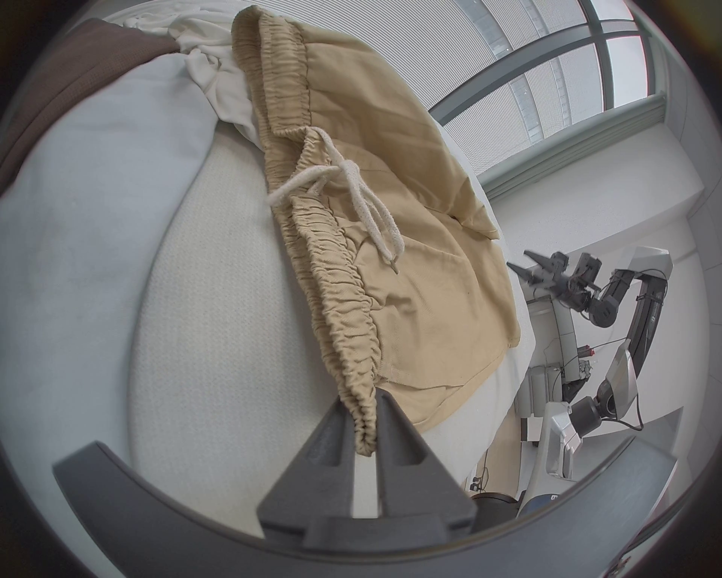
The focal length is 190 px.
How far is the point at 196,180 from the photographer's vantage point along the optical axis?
81 millimetres

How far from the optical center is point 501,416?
10.47 inches

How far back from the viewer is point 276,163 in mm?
109

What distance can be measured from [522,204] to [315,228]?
2.155 metres

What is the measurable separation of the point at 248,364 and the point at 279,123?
0.145 m

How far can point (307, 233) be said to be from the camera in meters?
0.096

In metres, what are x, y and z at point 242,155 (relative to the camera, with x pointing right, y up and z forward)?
(-0.080, 0.091, 0.104)

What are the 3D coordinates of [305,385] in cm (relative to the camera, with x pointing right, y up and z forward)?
(-2.8, -4.9, 9.1)

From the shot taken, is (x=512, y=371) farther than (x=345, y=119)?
Yes

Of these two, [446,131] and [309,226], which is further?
[446,131]

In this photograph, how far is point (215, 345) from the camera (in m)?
0.071

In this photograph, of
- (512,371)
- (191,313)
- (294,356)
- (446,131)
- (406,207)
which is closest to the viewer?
(191,313)

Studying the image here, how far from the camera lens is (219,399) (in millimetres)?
65

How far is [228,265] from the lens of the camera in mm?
85

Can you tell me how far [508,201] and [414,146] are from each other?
2.067 m

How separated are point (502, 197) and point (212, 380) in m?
2.245

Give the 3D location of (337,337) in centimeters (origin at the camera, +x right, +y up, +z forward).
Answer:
(-1.0, -2.0, 7.8)

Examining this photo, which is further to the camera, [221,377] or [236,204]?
[236,204]

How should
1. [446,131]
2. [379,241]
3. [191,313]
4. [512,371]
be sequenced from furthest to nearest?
1. [446,131]
2. [512,371]
3. [379,241]
4. [191,313]

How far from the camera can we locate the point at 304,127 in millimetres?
100

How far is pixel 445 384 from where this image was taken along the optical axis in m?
0.160

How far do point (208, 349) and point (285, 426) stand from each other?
1.97 inches

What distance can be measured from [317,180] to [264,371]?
0.361 feet
